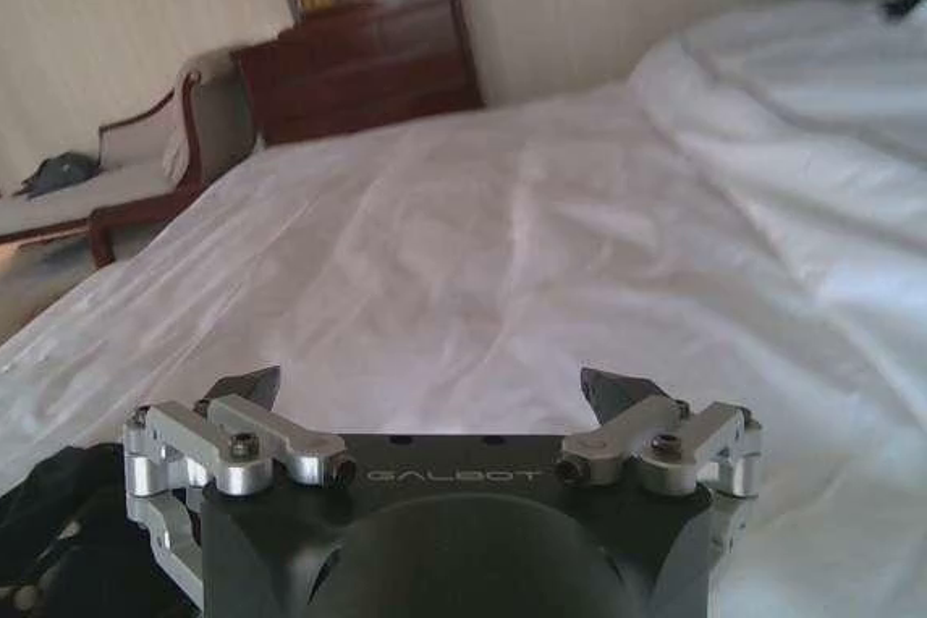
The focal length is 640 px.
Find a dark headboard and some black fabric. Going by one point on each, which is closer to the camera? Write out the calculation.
Dark headboard: at (385, 60), depth: about 296.2 cm
Black fabric: at (70, 169), depth: about 362.3 cm
Depths: 296.2 < 362.3
Closer: dark headboard
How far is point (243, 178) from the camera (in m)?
1.505
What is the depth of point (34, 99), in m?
3.809
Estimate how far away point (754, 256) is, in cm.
61.9
